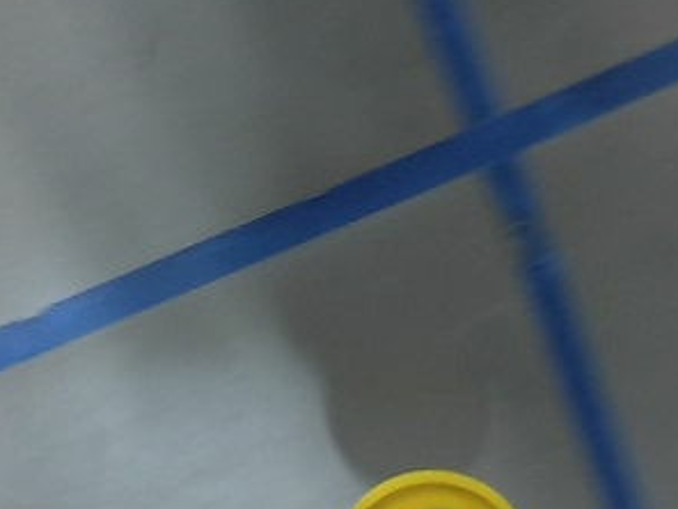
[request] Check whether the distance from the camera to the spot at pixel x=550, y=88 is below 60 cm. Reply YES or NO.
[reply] YES.
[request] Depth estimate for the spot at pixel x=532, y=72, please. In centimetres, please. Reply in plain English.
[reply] 26.4 cm from the camera.
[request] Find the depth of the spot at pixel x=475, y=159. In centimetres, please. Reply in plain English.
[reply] Estimated at 26.5 cm.
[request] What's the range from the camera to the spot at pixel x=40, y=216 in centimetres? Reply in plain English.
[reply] The depth is 25.9 cm.
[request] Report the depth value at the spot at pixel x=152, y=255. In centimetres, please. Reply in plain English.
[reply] Somewhere near 26.1 cm.
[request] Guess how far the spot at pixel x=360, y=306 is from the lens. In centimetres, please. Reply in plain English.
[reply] Roughly 26.6 cm.
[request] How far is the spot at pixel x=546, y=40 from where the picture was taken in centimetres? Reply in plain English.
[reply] It's 26.4 cm away.
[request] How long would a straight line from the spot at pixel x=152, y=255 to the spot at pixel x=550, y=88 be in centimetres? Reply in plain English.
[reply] approx 10.7 cm
